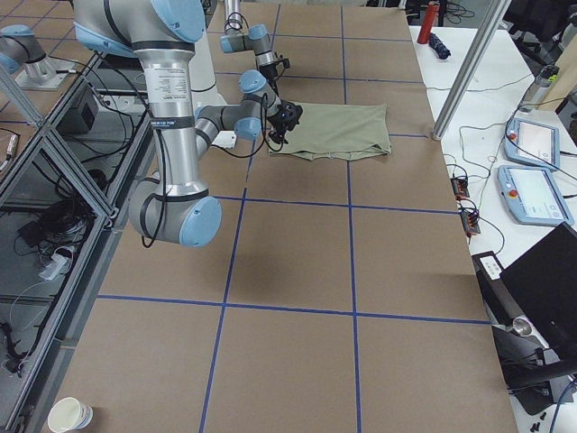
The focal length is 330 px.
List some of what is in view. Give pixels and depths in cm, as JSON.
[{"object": "aluminium frame post", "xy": [496, 13], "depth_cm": 101.2}, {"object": "black laptop", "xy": [542, 281], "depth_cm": 87.5}, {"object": "red cylinder bottle", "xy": [430, 13], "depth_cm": 195.4}]
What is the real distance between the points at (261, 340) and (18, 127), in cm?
147.3
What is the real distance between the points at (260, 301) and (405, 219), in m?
0.592
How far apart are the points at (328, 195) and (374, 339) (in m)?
0.535
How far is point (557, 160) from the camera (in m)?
1.478
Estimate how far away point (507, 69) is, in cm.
194.0
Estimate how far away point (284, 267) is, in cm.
109.0
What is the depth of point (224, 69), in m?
1.732
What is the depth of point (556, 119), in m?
1.676
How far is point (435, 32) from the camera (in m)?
2.128
